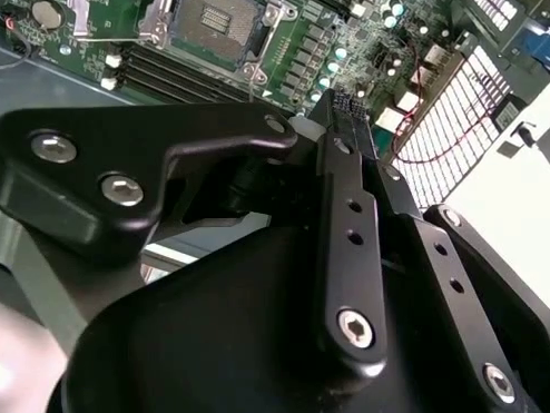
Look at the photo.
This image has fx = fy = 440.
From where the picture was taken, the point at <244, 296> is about 7.6 centimeters away.
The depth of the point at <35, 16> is 33.0 centimeters.
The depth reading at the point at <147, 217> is 7.4 centimeters.
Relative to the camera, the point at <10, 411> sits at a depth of 39.9 centimeters.
